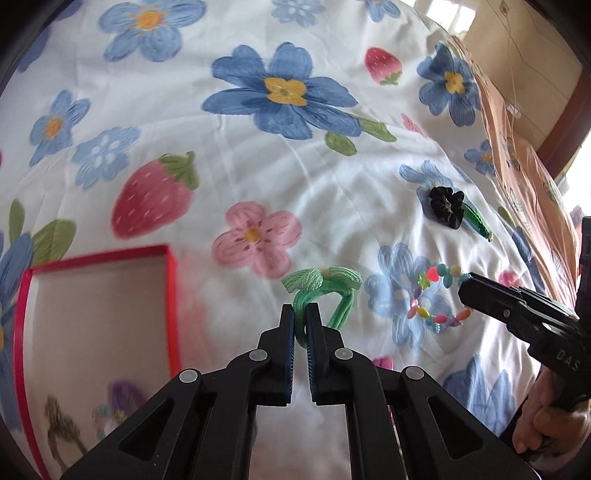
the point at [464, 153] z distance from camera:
46.4 centimetres.
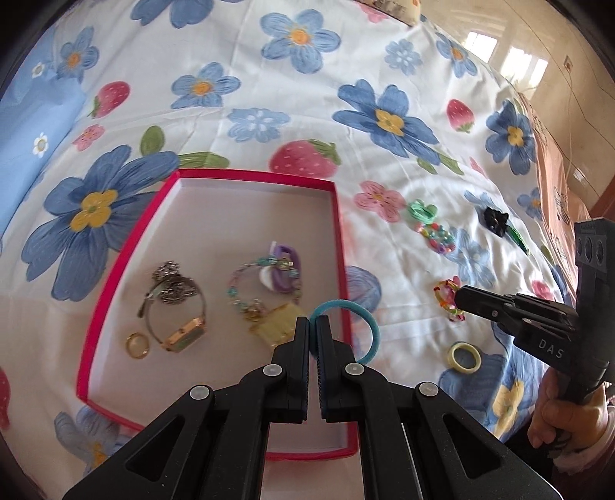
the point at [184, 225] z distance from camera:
23.8 centimetres.
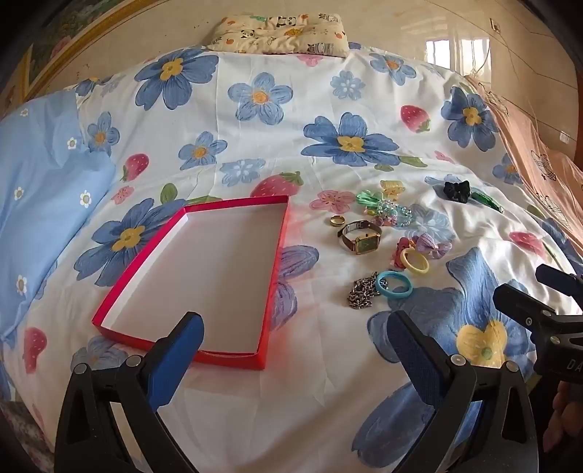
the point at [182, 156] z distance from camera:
55.1 centimetres.
